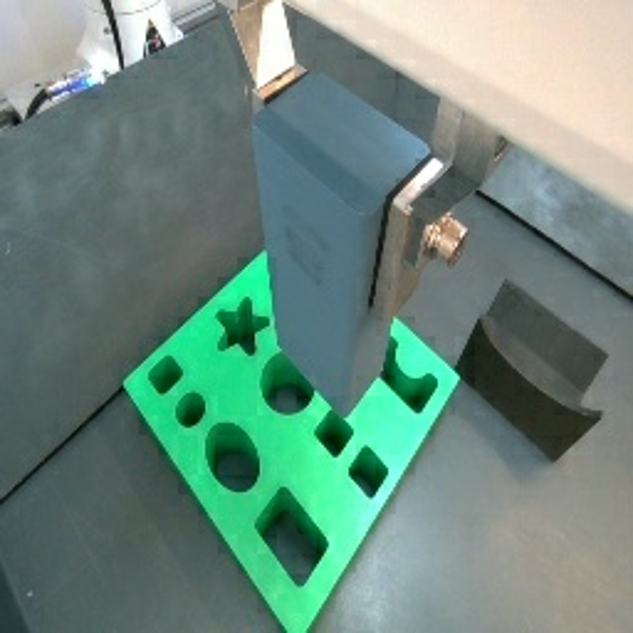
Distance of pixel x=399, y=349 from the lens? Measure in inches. Roughly 15.5 in.
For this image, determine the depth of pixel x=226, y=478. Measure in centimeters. 37.7 cm, roughly.
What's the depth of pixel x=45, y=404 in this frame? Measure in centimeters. The camera is 37.1 cm from pixel x=45, y=404.
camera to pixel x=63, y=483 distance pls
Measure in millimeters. The depth is 370 mm.
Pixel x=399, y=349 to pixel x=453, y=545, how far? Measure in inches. Straight line: 5.7 in.
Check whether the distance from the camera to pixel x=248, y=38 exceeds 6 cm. yep
